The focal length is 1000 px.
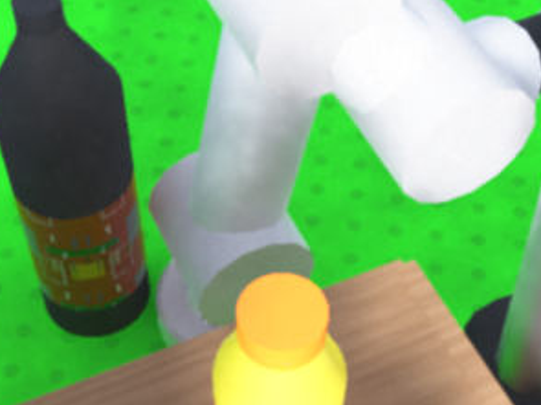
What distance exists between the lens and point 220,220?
678 mm

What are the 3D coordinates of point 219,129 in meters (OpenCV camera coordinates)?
(-0.033, -0.046, 0.630)

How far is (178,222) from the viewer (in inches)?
27.97

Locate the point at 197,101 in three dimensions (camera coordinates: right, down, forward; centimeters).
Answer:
(-7.2, -9.9, 97.4)

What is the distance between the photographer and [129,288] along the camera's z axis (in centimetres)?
77.8

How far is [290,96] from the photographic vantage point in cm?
57.3

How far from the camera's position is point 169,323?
775mm

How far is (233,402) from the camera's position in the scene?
1.128ft

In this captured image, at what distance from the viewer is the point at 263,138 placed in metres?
0.620

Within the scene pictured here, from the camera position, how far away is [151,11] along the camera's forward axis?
41.61 inches

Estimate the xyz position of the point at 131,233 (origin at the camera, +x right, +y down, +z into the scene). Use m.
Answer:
(-0.103, 0.023, 0.738)

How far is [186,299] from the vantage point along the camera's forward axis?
788 mm
